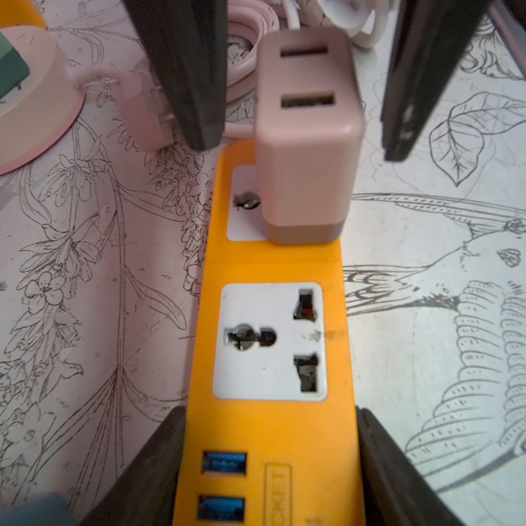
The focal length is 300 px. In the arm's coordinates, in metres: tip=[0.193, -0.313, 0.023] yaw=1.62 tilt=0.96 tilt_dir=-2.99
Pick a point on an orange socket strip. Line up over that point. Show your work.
Orange socket strip: pixel (275, 264)
Going straight down, the gripper lands at: (272, 424)
Offset right in the picture ≈ 0.003 m
Offset up in the picture ≈ 0.045 m
Picture right, in the arm's axes = (cos(yaw), sin(yaw)) = (cos(1.62), sin(1.62)) = (-0.049, 0.999)
Picture up, in the arm's axes = (-sin(yaw), cos(yaw)) = (-0.999, -0.049)
Move = offset right × picture right + offset up × picture up = 0.003 × (-0.049, 0.999) + 0.045 × (-0.999, -0.049) = (-0.045, 0.001) m
New position = tip + move = (0.193, -0.313) + (-0.045, 0.001) = (0.148, -0.312) m
Length of the move = √((-0.045)² + 0.001²) = 0.045 m
Lined up already (within 0.02 m)? 0.045 ≥ 0.02, so no
